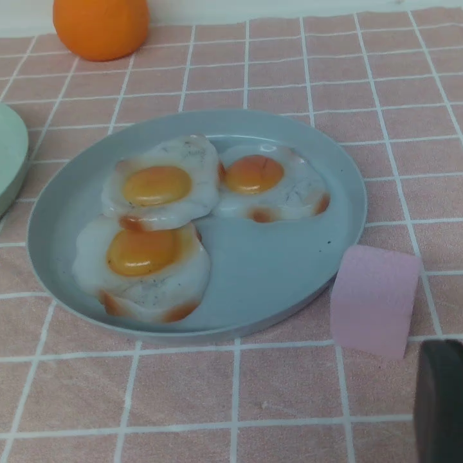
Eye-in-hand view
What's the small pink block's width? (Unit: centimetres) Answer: 3.5 cm
